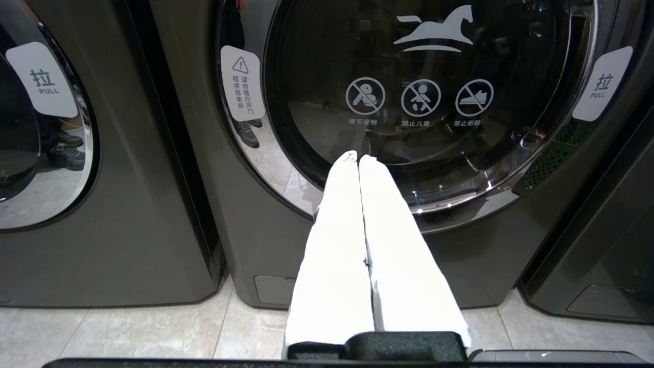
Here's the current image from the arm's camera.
> The surface at (174, 249) is how far from the camera?
671 millimeters
> How far does the camera sit from the surface at (437, 139)?
492 millimeters
> From this vantage point, how far off is the surface at (460, 118)?
471 millimeters
> The surface at (502, 113) — depth?
472 millimeters
> Distance, the surface at (437, 139) to the surface at (502, 113)?
94 millimeters
